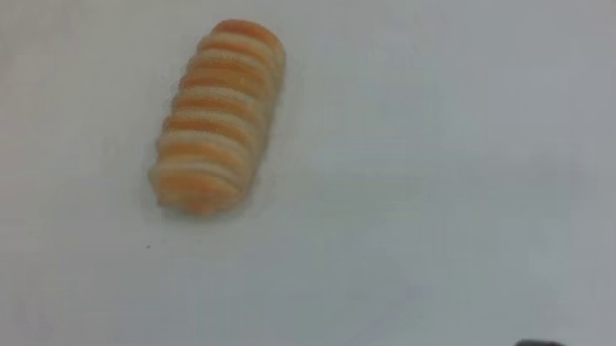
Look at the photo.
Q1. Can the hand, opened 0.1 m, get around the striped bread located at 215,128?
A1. Yes

